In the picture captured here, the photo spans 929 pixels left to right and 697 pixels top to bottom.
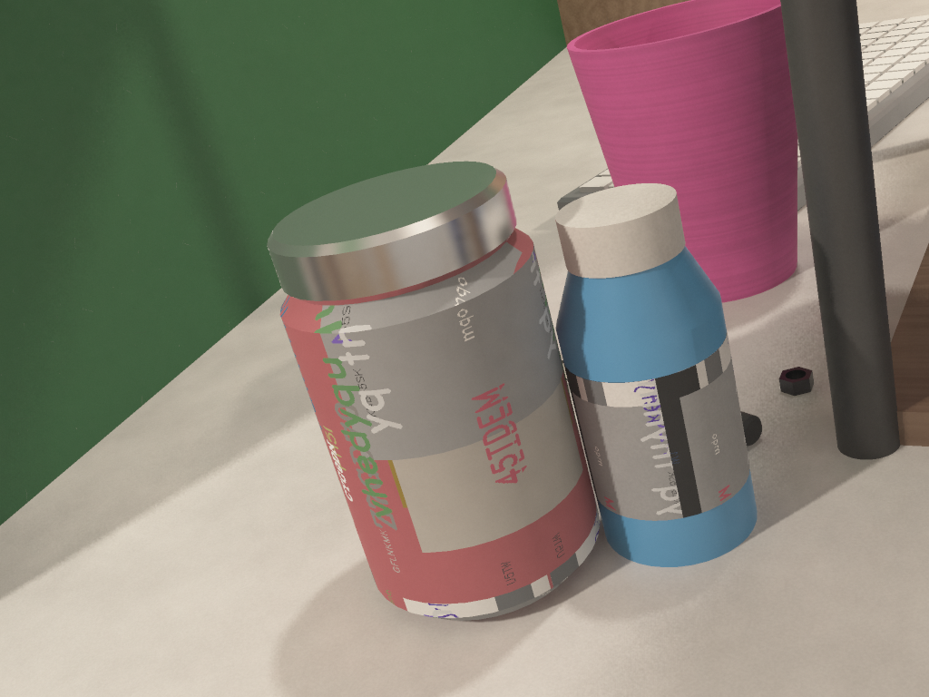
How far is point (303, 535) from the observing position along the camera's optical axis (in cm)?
33.2

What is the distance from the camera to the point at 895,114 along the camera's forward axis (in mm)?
557

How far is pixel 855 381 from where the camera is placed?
0.921ft

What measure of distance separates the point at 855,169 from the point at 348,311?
0.432 ft

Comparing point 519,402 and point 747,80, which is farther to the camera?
point 747,80

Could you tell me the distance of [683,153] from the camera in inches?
14.99

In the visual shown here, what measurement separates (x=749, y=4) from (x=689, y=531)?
9.82 inches

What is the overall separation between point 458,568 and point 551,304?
0.218 metres

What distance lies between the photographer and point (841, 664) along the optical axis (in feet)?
0.736

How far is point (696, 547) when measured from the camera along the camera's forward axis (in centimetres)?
26.6

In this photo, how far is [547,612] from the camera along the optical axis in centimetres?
26.6

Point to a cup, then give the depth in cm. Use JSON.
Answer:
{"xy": [704, 128], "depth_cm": 37.4}

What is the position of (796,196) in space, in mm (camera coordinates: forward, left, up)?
(409, -133, 61)

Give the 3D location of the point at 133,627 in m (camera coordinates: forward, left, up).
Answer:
(0.308, 0.100, -0.084)

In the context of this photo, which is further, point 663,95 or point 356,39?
point 356,39

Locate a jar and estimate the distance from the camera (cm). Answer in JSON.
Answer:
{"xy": [439, 387], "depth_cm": 23.6}

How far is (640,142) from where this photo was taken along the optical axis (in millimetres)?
387

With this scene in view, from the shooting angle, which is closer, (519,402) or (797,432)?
(519,402)

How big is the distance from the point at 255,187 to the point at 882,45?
0.418 meters
